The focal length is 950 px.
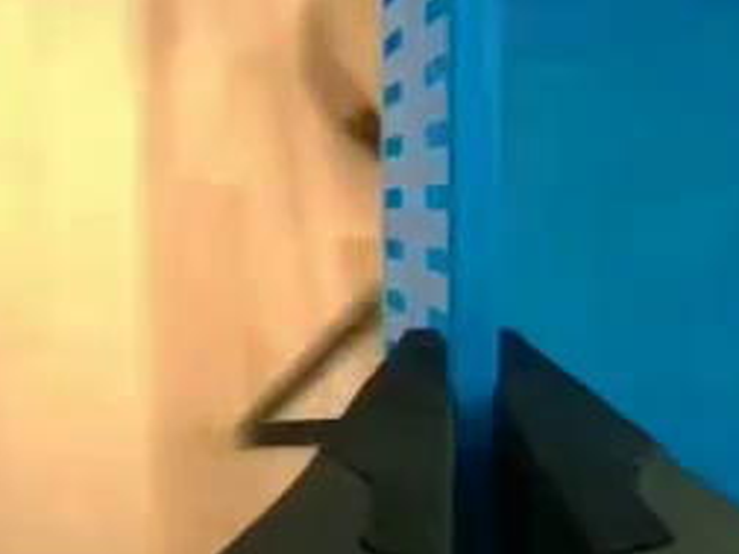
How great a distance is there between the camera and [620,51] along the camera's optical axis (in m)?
0.195

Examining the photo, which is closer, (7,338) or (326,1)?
(7,338)

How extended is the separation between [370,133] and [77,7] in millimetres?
162

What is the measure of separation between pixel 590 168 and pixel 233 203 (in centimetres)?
28.6

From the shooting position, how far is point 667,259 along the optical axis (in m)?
0.202

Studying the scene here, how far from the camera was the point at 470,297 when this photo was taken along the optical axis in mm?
99

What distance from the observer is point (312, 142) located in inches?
19.39

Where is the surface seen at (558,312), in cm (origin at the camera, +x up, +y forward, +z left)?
(-0.7, 19.2, -3.8)

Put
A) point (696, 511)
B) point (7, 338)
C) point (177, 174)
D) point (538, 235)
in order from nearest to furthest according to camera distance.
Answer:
point (696, 511) < point (538, 235) < point (7, 338) < point (177, 174)

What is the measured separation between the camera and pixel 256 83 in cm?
49.2

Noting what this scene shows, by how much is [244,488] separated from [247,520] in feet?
0.044

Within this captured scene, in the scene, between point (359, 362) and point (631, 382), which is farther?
point (359, 362)

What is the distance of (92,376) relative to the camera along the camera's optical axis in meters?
0.397

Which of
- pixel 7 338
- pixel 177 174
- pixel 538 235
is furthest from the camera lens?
pixel 177 174

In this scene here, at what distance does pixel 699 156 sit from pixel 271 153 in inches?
11.99

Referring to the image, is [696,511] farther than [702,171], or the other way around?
[702,171]

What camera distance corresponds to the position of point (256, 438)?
41.6 centimetres

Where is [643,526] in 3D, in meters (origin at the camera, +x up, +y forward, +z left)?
(-0.017, 0.067, -0.019)

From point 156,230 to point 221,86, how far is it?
0.301ft

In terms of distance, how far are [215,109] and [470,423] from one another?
0.402 meters

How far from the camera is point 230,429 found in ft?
1.357

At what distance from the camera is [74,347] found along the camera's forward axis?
1.310 ft

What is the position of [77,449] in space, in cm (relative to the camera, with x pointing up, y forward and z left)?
(-6.9, 38.3, 11.8)
